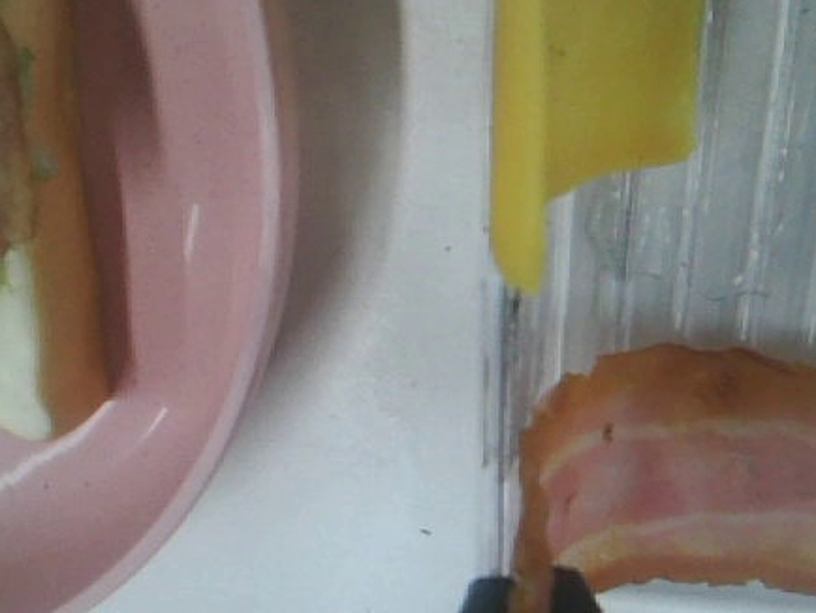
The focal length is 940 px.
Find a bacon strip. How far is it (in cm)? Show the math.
Pixel: (743, 472)
Endpoints: (741, 583), (747, 350)
Span in pixels = sqrt((747 - 741)**2 + (583 - 350)**2) = 233 px
Physical span ~ 4.2 cm
Depth = focal length * physical span / span in pixels = 940 * 4.2 / 233 = 16.9 cm
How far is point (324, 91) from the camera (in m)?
0.156
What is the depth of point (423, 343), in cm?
17.2
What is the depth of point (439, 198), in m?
0.161
